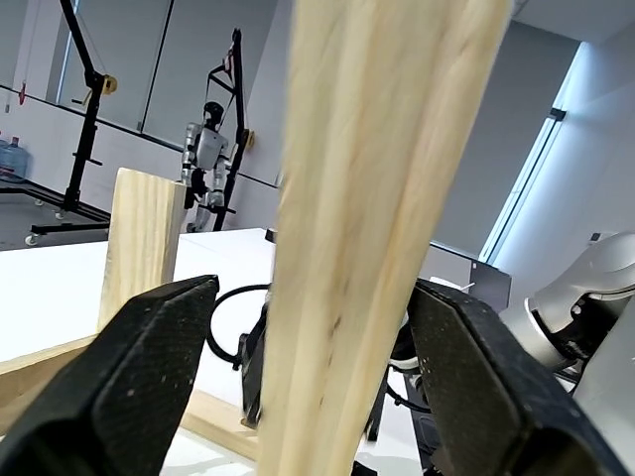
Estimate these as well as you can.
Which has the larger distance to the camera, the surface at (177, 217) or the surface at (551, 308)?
The surface at (551, 308).
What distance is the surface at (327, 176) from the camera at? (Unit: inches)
2.9 inches.
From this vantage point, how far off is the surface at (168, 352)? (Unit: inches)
2.7 inches.
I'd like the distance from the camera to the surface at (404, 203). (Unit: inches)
3.1 inches.
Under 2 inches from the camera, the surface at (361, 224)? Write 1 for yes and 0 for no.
0
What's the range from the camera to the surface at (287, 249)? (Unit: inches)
3.2 inches.
